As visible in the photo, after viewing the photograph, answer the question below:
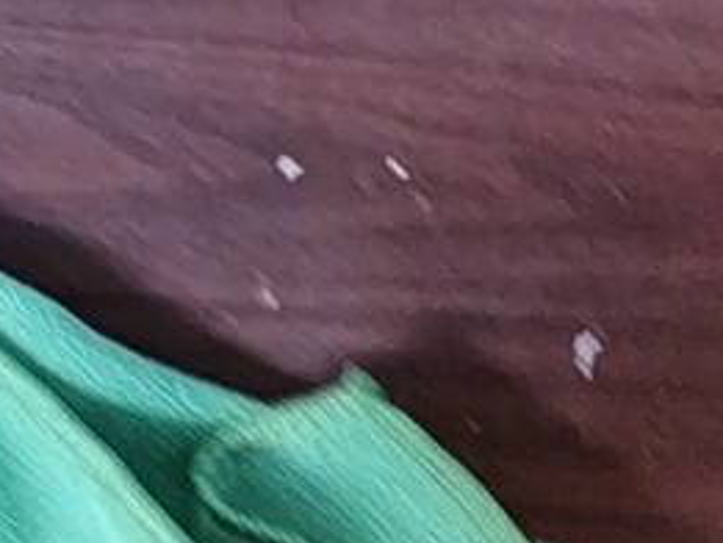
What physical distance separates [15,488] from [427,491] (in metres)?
0.08

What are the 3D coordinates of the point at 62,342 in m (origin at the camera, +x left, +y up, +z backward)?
(0.056, -0.014, -0.170)

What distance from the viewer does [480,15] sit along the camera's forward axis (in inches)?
6.81

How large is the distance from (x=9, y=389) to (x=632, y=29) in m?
0.13

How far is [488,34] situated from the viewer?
172mm

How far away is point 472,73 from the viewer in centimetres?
17.3

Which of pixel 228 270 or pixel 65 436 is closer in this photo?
pixel 65 436

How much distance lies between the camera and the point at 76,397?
0.551 feet

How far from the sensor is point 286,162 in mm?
182

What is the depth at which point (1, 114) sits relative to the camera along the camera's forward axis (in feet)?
0.67

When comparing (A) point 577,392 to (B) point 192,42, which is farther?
(B) point 192,42

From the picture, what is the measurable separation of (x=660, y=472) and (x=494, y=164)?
6.3 centimetres

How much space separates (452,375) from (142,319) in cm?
6.4

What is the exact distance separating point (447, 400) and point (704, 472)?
49 millimetres

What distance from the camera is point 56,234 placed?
0.20 meters

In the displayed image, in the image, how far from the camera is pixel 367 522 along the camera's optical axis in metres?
0.15

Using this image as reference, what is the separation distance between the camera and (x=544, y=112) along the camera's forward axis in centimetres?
16.9

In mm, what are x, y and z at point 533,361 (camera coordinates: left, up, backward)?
(-31, -16, -167)

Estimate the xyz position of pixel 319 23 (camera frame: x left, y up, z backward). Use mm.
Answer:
(8, 49, -182)
